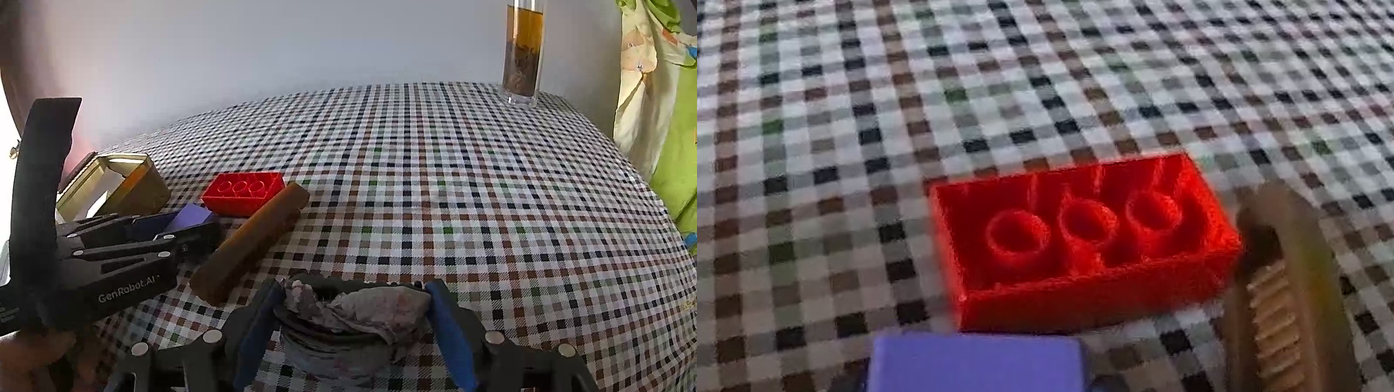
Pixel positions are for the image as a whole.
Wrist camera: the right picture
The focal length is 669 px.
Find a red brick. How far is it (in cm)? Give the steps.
Location: (1085, 250)
Edge pixels: (1077, 163), (1098, 328)
Apparent span = √((1098 − 1077)² + (328 − 163)²) = 166 px
Physical span ≈ 3.7 cm
Depth = focal length × physical span / apparent span = 669 × 3.7 / 166 = 14.9 cm
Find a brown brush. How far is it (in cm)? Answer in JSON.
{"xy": [1293, 355], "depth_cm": 12.2}
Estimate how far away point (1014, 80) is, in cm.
20.5
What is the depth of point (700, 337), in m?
0.140
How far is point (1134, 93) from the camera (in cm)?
20.1
